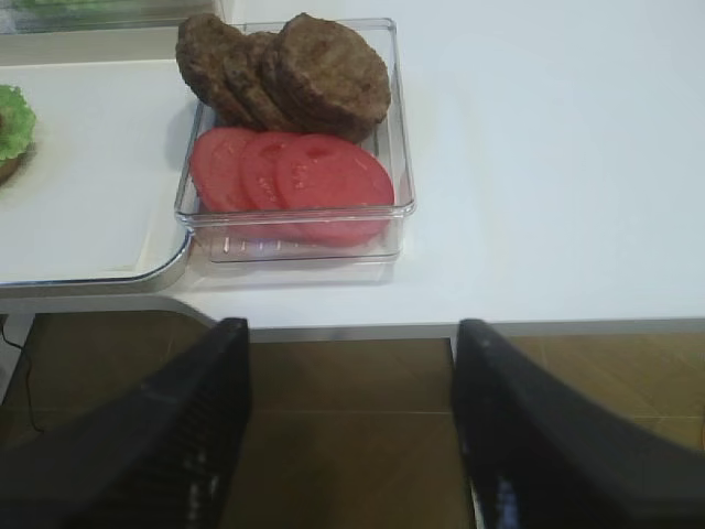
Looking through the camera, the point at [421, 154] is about 38.6 cm away.
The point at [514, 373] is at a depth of 9.1 cm.
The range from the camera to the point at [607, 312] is 30.5 cm.
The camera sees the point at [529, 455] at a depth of 7.7 cm.
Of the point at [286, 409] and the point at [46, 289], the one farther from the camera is the point at [286, 409].
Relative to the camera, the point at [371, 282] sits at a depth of 32.1 cm.
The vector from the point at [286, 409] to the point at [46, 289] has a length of 95.7 cm.
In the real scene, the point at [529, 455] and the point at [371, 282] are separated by 24.5 cm, point to point.
